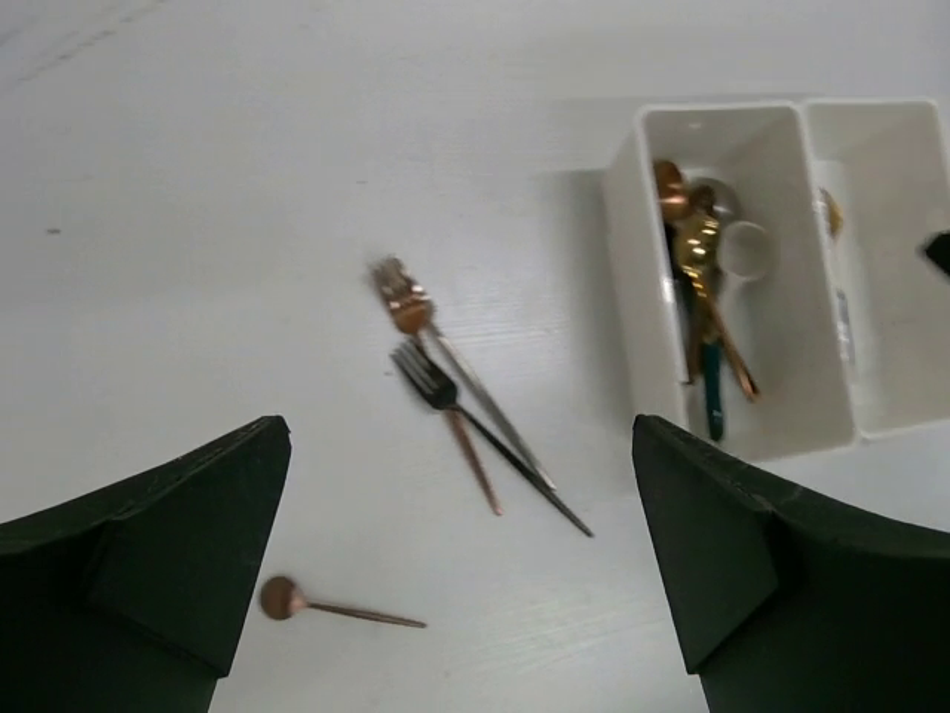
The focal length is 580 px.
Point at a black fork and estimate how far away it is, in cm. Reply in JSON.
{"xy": [434, 385], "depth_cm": 44.1}
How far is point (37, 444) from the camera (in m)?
0.39
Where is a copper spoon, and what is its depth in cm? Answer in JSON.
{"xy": [282, 597], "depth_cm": 41.4}
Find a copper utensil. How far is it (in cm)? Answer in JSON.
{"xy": [671, 186], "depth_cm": 48.2}
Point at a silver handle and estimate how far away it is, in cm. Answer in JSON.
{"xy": [447, 345], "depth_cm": 45.9}
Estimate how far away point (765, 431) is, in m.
0.50
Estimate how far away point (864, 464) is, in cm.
53.8
